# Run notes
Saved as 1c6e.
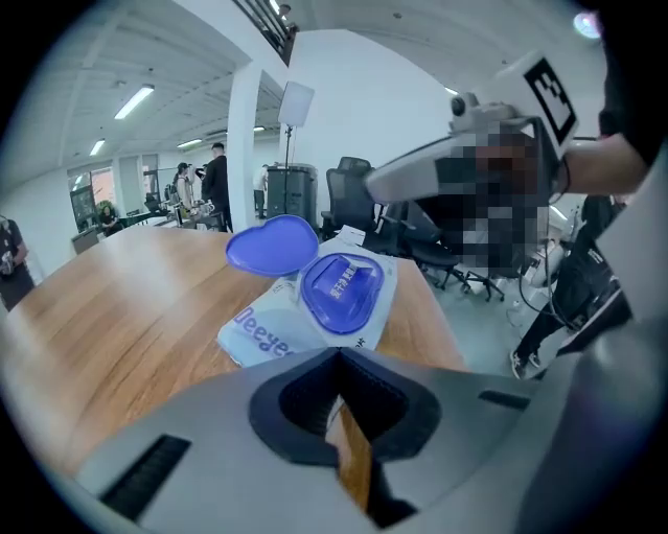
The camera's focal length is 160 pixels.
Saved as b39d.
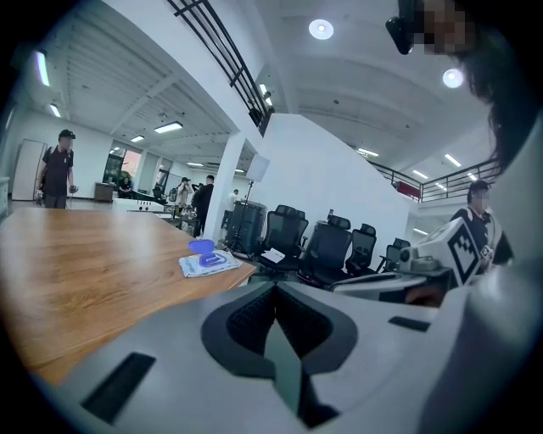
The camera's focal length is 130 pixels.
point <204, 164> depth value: 4.58 meters
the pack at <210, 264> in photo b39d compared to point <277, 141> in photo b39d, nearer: the pack at <210, 264> in photo b39d
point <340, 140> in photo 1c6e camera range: 1.92 meters
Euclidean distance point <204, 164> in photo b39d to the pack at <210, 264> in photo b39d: 5.45 meters
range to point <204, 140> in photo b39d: 3.10 meters
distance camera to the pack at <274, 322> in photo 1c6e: 0.11 meters
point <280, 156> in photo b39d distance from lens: 2.88 meters
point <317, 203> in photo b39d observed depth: 2.65 meters
